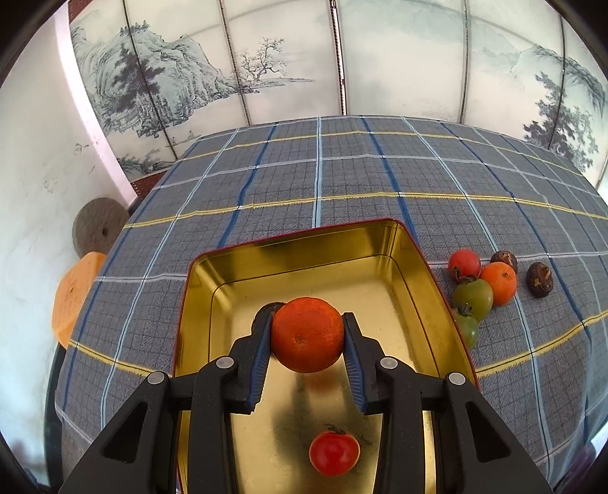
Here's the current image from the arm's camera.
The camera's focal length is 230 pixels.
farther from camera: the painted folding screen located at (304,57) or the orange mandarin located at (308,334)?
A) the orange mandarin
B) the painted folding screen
B

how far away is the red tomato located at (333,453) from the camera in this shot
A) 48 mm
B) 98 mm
B

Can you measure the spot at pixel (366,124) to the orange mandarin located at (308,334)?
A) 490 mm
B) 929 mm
A

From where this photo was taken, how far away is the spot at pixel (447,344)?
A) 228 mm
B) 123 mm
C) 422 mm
B

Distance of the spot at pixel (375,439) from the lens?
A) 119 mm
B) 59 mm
A

